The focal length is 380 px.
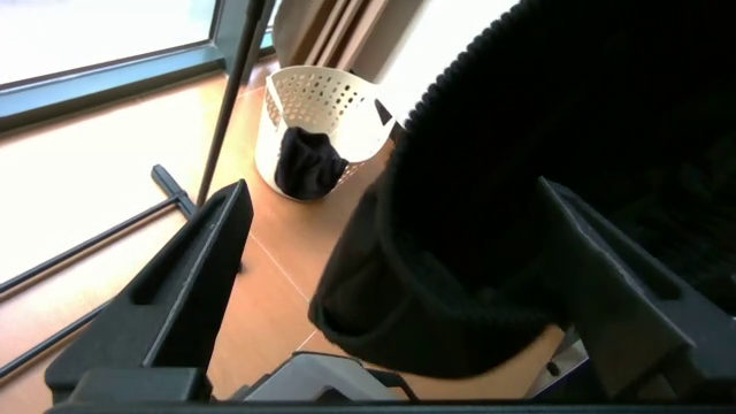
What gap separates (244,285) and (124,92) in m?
0.720

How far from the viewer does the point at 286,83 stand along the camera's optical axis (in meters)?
1.166

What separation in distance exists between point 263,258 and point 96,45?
80.3cm

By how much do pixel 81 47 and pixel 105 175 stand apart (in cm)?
38.6

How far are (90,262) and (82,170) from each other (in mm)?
272

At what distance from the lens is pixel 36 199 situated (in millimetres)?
943

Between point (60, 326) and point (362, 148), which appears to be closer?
point (60, 326)

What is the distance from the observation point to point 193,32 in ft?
4.282

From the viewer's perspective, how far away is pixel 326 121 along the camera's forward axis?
133.4cm

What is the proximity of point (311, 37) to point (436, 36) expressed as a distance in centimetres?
45.8

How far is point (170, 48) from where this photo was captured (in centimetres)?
127.2

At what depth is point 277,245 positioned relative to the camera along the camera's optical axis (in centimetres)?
118.4

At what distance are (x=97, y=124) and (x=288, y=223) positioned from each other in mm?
632

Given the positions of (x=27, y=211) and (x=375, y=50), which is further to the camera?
(x=375, y=50)

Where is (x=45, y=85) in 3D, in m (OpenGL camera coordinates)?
(-0.892, 0.347, -1.037)

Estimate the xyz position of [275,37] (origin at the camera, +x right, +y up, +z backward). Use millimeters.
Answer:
(-331, 641, -1387)

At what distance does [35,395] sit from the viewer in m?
0.782

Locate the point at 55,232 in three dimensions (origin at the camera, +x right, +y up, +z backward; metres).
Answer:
(-0.776, -0.059, -0.932)

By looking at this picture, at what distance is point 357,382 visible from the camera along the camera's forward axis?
862 mm

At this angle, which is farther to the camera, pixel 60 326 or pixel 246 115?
pixel 246 115

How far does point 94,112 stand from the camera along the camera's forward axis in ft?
3.639
